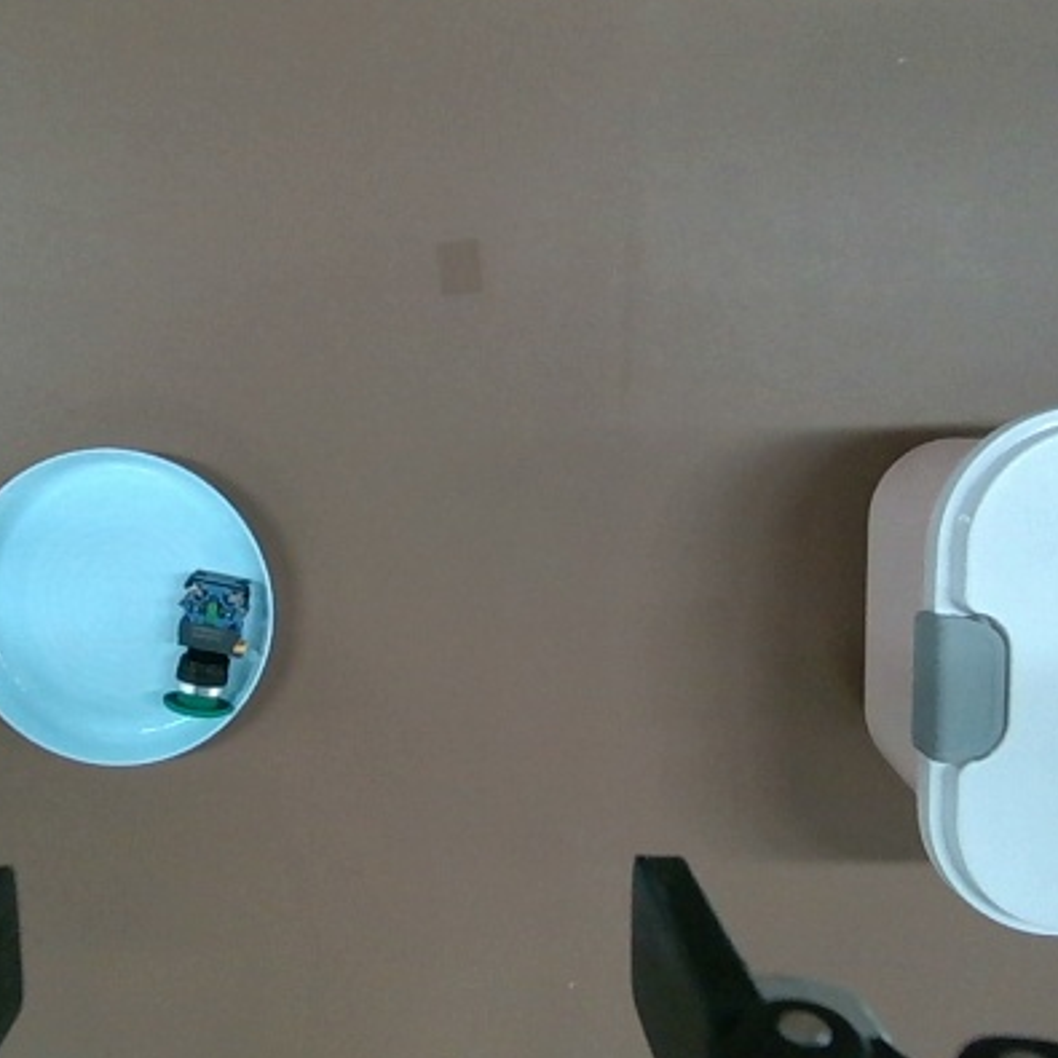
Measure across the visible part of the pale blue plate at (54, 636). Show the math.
True span ≈ 18.2 cm
Edge pixels: (113, 451), (113, 764)
Span in the image = 764 - 451 = 313 px
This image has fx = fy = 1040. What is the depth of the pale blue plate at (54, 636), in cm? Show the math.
Distance from the camera = focal length · true span / span in the image = 1040 · 18.2 / 313 = 60.5 cm
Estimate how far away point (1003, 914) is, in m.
0.46
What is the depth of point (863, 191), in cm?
56.9
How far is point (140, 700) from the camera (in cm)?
61.1
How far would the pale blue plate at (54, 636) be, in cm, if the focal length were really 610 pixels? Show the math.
Distance from the camera = focal length · true span / span in the image = 610 · 18.2 / 313 = 35.5 cm
